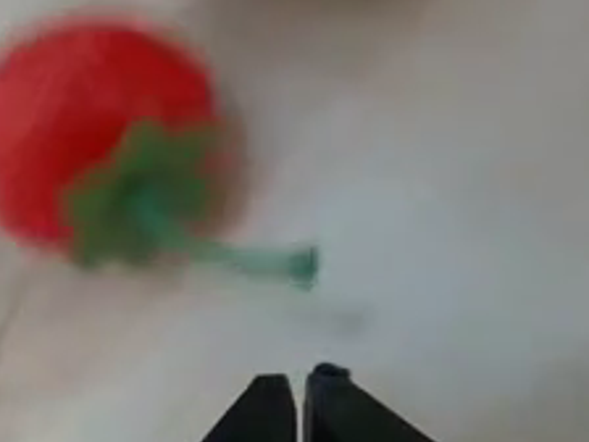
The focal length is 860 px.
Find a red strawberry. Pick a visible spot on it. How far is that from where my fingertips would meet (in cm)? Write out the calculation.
Where the fingertips would meet: at (292, 410), depth: about 11.0 cm
Red strawberry: at (95, 122), depth: about 12.5 cm
Ahead = object depth - fingertip depth = 12.5 - 11.0 = 1.5 cm
Right of the fingertips: about -2.7 cm
Down from the fingertips: about -3.9 cm
Total distance = sqrt(ahead^2 + right^2 + down^2) = sqrt(1.5^2 + (-2.7)^2 + (-3.9)^2) = 5.0 cm
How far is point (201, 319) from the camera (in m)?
0.145
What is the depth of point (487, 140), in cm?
13.9
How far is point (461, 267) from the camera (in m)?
0.137
